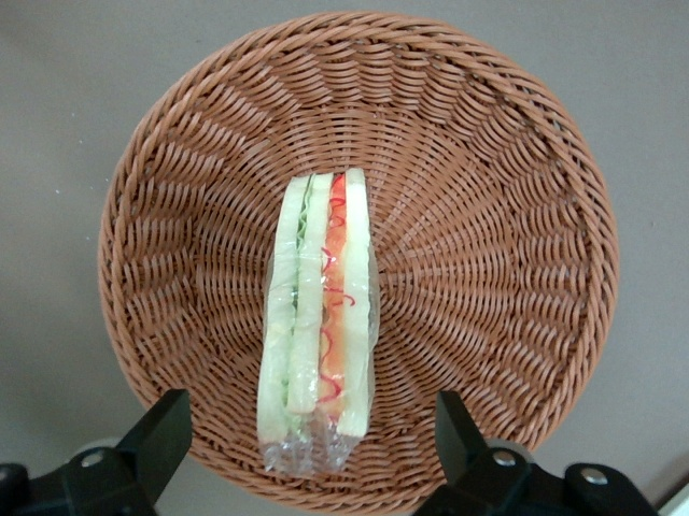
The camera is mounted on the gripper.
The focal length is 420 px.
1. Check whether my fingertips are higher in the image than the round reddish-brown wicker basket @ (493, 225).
No.
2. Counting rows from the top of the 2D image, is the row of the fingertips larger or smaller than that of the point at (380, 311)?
The row number is larger for the fingertips.
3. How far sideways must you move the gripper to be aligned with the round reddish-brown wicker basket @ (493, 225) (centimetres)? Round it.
I'd say 11cm right.
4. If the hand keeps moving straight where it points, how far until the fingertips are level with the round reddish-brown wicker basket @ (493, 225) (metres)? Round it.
Close to 0.11m.
